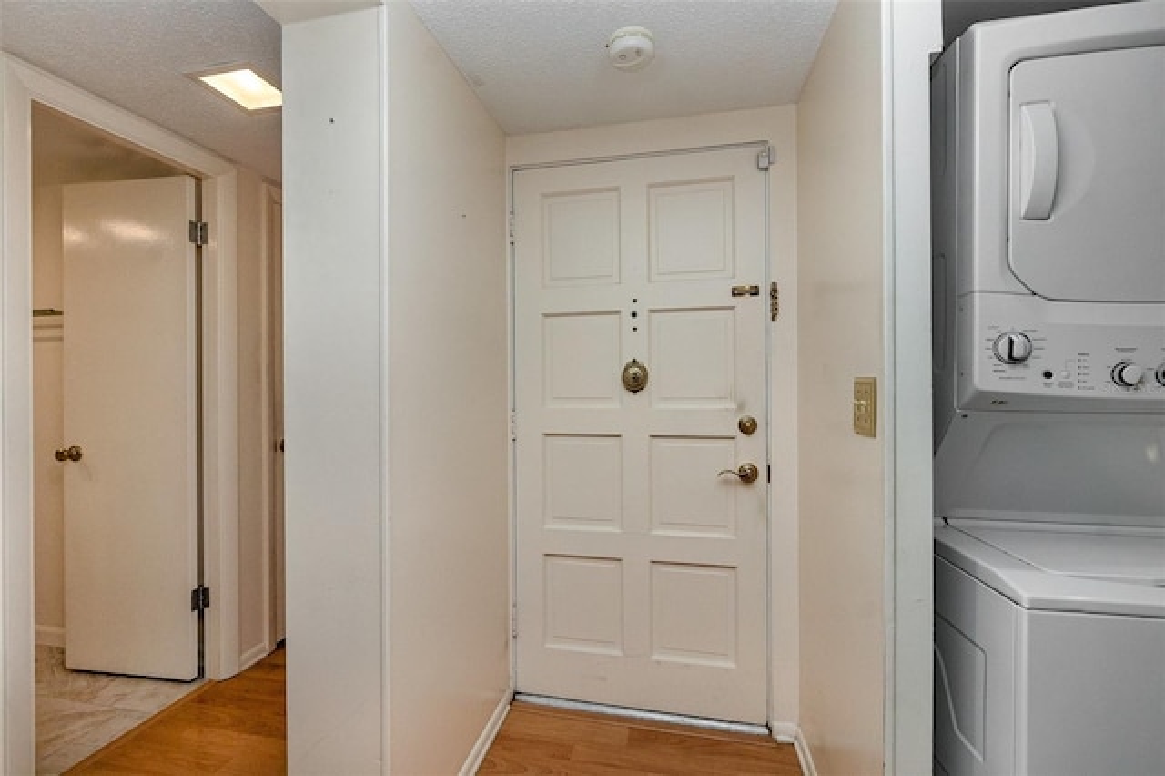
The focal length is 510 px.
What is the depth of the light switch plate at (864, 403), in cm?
116.0
